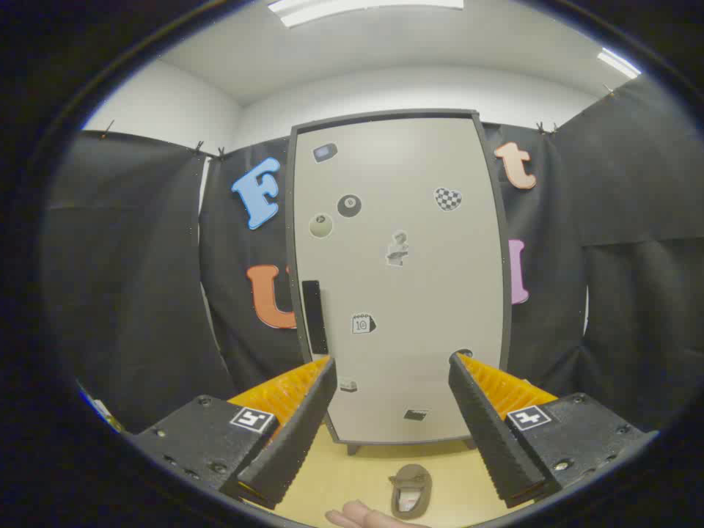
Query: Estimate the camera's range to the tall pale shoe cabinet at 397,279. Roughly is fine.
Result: 41 cm
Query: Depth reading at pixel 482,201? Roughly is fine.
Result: 38 cm
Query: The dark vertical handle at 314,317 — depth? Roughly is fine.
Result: 43 cm
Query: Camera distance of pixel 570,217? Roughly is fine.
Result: 63 cm
